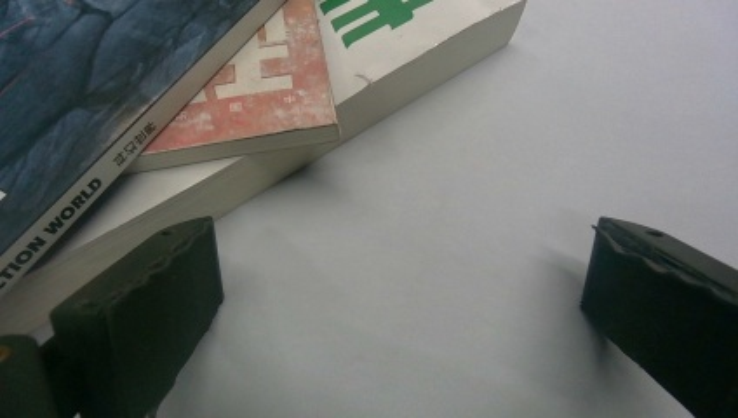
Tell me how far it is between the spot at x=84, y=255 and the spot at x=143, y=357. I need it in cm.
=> 3.9
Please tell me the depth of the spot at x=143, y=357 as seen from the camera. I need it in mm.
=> 59
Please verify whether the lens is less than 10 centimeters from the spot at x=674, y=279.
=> Yes
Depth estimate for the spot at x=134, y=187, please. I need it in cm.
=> 8.8
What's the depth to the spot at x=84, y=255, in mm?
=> 83
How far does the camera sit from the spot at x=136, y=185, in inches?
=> 3.5
